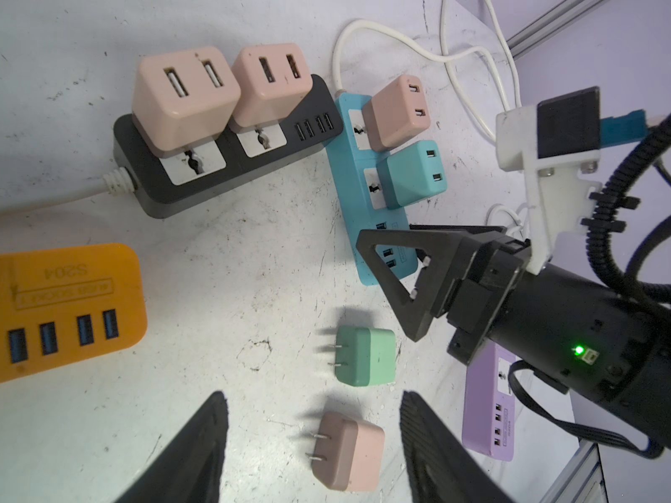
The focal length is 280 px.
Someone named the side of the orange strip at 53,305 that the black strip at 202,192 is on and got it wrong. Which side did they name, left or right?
left

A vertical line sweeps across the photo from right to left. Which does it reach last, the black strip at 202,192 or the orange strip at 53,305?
the orange strip

